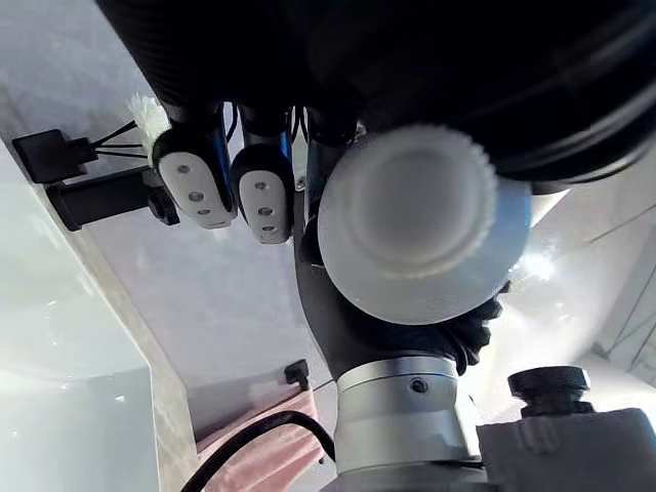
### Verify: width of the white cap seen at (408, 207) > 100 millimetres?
No

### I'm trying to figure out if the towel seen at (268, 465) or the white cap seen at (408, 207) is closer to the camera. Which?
The white cap

